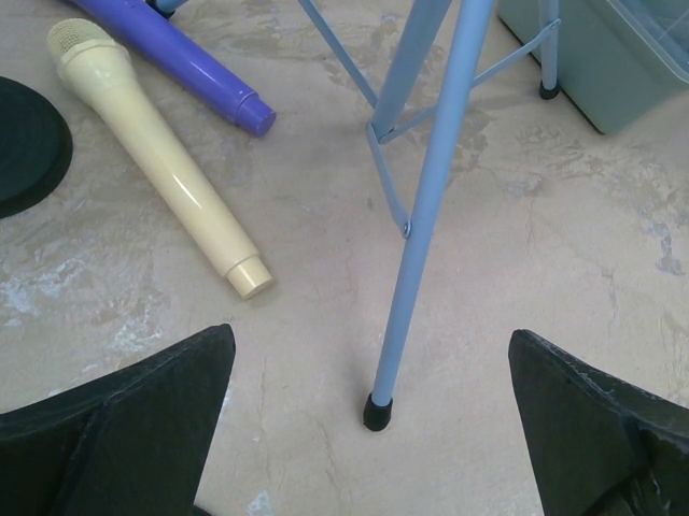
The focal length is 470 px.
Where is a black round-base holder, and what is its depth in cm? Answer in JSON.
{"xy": [2, 144], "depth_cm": 31.0}
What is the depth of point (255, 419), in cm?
31.3
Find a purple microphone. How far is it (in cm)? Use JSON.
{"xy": [151, 37], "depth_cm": 35.2}
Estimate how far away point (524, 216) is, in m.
0.426
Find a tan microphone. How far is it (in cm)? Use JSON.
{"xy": [90, 58], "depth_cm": 31.7}
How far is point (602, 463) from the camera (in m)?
0.084
